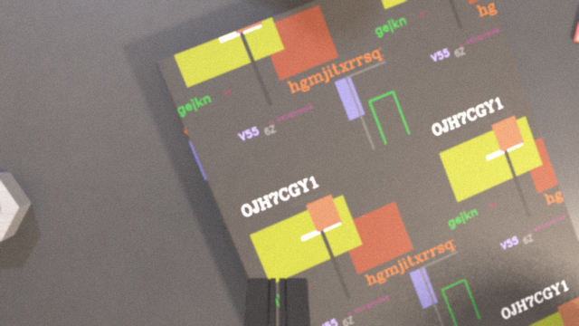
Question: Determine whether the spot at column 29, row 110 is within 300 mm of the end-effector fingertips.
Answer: Yes.

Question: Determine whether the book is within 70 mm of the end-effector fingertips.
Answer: No.

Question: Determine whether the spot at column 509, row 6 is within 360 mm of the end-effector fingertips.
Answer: Yes.

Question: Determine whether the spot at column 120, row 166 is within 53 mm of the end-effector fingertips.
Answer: No.

